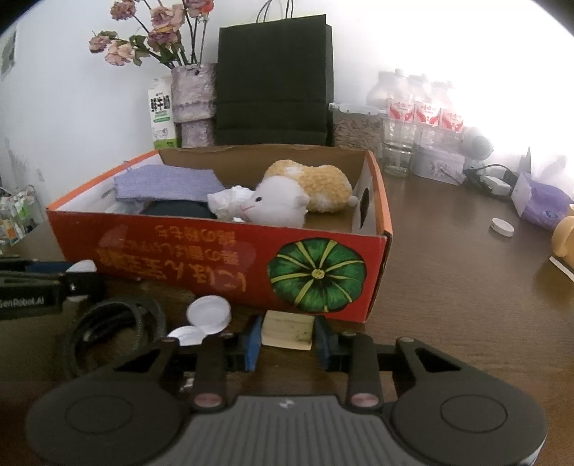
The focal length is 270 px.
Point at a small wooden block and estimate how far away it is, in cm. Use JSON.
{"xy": [283, 329], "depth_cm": 14.0}
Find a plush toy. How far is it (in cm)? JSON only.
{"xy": [327, 188], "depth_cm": 28.5}
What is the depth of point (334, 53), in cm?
49.1
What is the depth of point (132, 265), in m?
0.199
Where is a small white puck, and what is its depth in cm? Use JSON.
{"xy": [499, 225], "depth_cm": 29.8}
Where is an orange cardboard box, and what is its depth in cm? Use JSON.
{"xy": [327, 266], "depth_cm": 15.4}
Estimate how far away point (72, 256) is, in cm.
22.6
